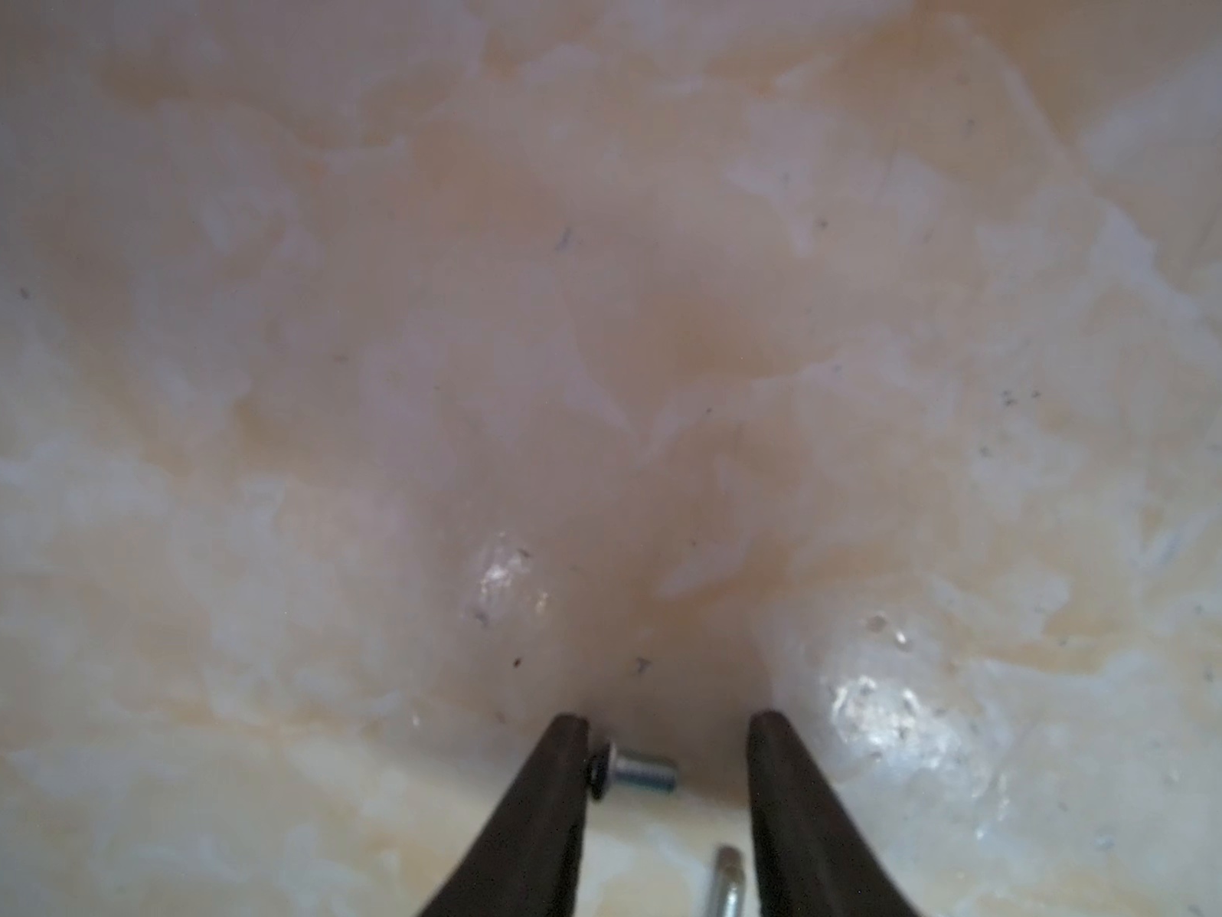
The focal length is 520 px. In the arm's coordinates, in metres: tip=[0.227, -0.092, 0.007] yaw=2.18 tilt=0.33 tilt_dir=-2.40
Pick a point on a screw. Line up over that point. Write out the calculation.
Screw: at (619, 767)
Going straight down, the gripper lands at: (662, 732)
Offset right in the picture: about -0.008 m
Offset up in the picture: about -0.008 m
Picture right, in the arm's axes = (cos(yaw), sin(yaw)) = (cos(2.18), sin(2.18)) = (-0.572, 0.820)
Picture up, in the arm's axes = (-sin(yaw), cos(yaw)) = (-0.820, -0.572)
Move = offset right * picture right + offset up * picture up = -0.008 * (-0.572, 0.820) + (-0.008) * (-0.820, -0.572) = (0.011, -0.002) m
New position = tip + move = (0.227, -0.092) + (0.011, -0.002) = (0.238, -0.094) m
Length of the move = sqrt(0.011^2 + (-0.002)^2) = 0.011 m
Lined up to begin with (within 0.02 m)? 0.011 < 0.02, so yes
